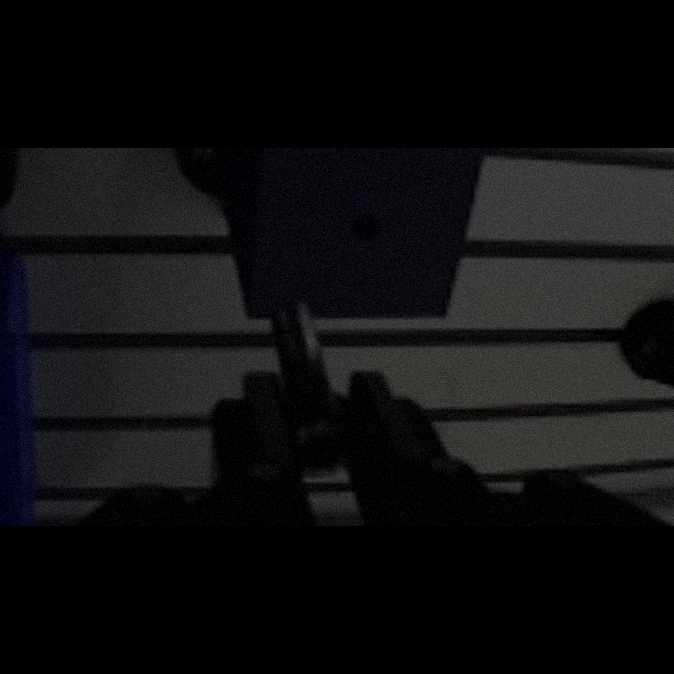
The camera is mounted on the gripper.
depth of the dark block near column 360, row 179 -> about 286 millimetres
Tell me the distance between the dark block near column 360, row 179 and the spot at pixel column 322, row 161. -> about 15 millimetres
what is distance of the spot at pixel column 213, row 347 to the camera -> about 405 millimetres
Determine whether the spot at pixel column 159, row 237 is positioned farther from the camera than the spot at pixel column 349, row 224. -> yes
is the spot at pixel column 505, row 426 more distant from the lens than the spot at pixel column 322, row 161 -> yes
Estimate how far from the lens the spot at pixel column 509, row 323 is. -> about 433 millimetres
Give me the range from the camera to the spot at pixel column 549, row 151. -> about 385 millimetres
